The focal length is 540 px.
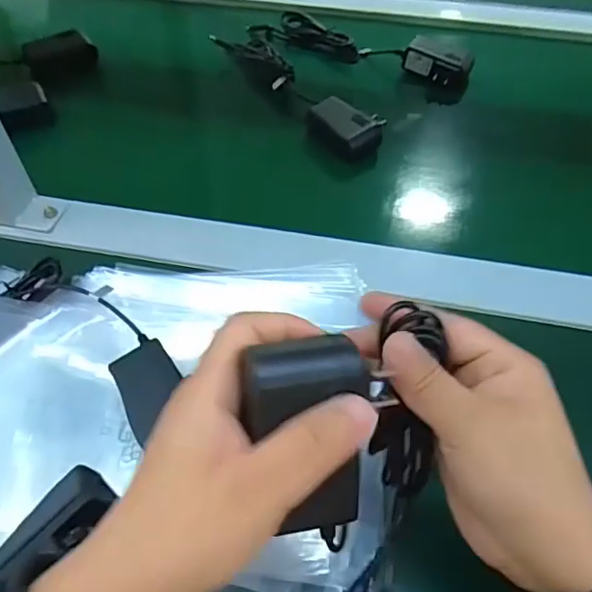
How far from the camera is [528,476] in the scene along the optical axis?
0.198 meters

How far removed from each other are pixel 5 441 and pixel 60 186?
44.5 centimetres

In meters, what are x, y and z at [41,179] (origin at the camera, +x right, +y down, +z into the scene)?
(-0.314, -0.144, 0.670)

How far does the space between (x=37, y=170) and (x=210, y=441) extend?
58.7 cm

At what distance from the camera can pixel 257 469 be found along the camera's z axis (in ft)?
0.592

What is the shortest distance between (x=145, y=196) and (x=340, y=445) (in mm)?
686

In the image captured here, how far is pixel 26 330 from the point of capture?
386 millimetres

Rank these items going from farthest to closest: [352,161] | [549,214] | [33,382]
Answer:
[549,214] → [352,161] → [33,382]

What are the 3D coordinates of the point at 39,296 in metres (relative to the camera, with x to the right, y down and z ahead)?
(-0.189, 0.000, 0.399)

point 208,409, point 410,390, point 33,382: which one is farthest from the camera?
point 33,382

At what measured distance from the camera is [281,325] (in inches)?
8.53

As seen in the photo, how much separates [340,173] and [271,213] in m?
0.345

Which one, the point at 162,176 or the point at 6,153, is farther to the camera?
the point at 162,176

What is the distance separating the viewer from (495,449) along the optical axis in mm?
199

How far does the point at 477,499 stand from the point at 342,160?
0.388 m

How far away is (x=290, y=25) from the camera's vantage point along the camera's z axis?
2.207ft

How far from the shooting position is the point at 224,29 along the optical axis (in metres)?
0.802

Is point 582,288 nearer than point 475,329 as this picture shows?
No

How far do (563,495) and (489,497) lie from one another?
26mm

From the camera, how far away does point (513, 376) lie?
22.4 cm

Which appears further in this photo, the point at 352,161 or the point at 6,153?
the point at 352,161

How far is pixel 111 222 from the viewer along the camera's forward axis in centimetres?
47.6

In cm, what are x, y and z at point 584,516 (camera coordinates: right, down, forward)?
(10.5, 8.0, 19.8)
